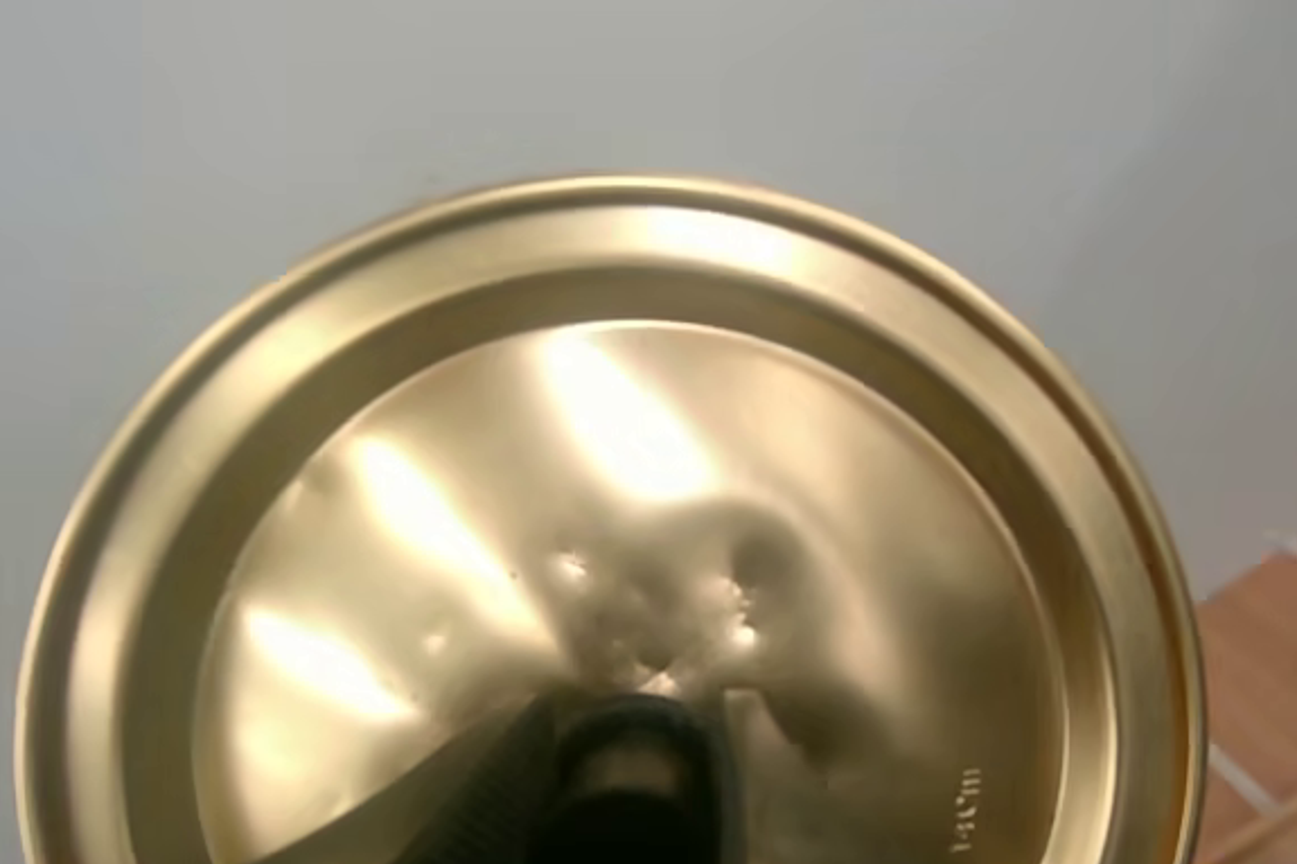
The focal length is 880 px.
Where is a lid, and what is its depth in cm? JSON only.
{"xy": [662, 436], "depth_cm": 13.7}
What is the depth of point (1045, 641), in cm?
14.2
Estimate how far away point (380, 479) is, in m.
0.136
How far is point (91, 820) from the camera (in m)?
0.129
